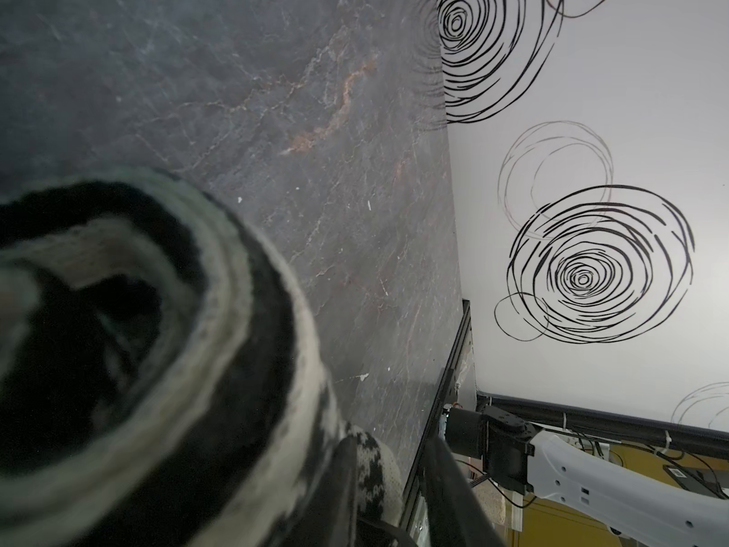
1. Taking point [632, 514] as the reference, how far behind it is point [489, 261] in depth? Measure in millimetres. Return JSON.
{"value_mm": 349}
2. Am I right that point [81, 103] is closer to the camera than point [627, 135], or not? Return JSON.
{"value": true}
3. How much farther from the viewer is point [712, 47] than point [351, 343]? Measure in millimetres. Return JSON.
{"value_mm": 123}
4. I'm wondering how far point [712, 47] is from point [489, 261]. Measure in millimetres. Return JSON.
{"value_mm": 434}
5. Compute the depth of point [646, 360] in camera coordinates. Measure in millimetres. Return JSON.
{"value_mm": 578}
